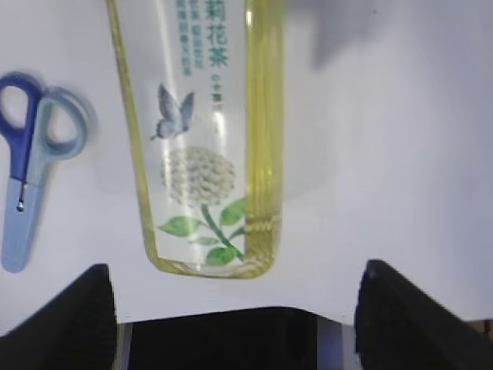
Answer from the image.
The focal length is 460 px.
If your eyes travel up the frame, which of the blue scissors located at [33, 151] or the bottle located at [196, 29] is the final one they meet?
Answer: the bottle
If a finger tracing straight across the picture must touch the blue scissors located at [33, 151] before the bottle located at [196, 29], does it start from the left or right?
Answer: left
If the photo is trimmed a little at a time from the top, which of the blue scissors located at [33, 151] or the bottle located at [196, 29] gets cut off first?
Answer: the bottle
In which direction, rightward or leftward from the camera, would a sideways sweep of the blue scissors located at [33, 151] bring it into contact with the bottle located at [196, 29]?
Answer: rightward
